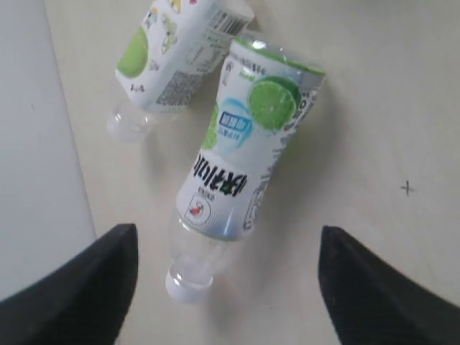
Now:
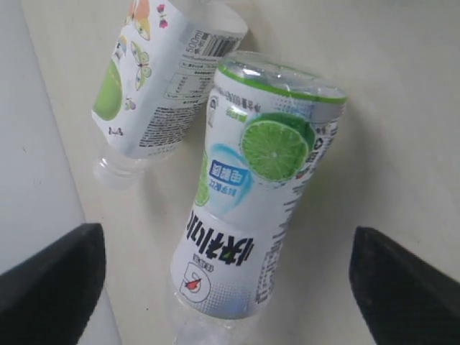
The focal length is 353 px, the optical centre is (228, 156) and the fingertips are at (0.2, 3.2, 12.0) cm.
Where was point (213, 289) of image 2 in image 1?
[212, 214]
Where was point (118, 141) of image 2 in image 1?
[139, 96]
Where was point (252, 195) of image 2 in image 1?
[251, 140]
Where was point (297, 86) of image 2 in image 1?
[292, 59]
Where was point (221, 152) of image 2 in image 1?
[230, 105]
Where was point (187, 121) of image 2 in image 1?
[196, 87]
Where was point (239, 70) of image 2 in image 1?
[252, 42]
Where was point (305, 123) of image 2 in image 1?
[296, 86]
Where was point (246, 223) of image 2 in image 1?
[243, 162]
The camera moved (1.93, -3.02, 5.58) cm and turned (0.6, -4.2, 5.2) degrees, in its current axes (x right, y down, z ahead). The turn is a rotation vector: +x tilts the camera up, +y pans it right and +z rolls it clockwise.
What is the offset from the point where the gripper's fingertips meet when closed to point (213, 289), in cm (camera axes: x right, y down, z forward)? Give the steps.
Same point in image 1: (212, 214)
Lens distortion: small
Without the rotation = (212, 214) rotated by (-0.6, 4.2, -5.2) degrees = (243, 218)
Disparity in y = 218 - 289 = -71 px
Pixels from centre = 218 - 156 = 62 px
Depth = (focal length * move down - pixels from centre * move ahead) / disparity = (353 * (-3.02) - 62 * 5.58) / (-71) = (-1066.06 - 345.96) / (-71) = -1412.02 / (-71) = 19.9 cm
Right of the camera = (x - centre x) * depth / focal length = (213 - 228) * 19.9 / 353 = -0.8 cm
Down from the camera = (y - centre y) * depth / focal length = (289 - 156) * 19.9 / 353 = 7.5 cm
Offset = (right, down, depth) - fingertips = (-0.8, 7.5, 19.9) - (0.2, 3.2, 12.0) = (-1.0, 4.3, 7.9) cm
Between the fingers? no
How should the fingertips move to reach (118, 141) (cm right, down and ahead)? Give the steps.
Same point in image 1: (139, 96)
Lens distortion: small
Without the rotation = (139, 96) rotated by (-0.6, 4.2, -5.2) degrees = (161, 108)
Disparity in x = 161 - 118 = 43 px
Pixels from centre = 161 - 228 = -67 px
Depth = (focal length * move right - pixels from centre * move ahead) / disparity = (353 * 1.93 - (-67) * 5.58) / 43 = (681.29 - (-373.86)) / 43 = 1055.15 / 43 = 24.5 cm
Right of the camera = (x - centre x) * depth / focal length = (118 - 228) * 24.5 / 353 = -7.6 cm
Down from the camera = (y - centre y) * depth / focal length = (141 - 156) * 24.5 / 353 = -1.0 cm
Offset = (right, down, depth) - fingertips = (-7.6, -1.0, 24.5) - (0.2, 3.2, 12.0) = (-7.8, -4.2, 12.5) cm
Between the fingers? no
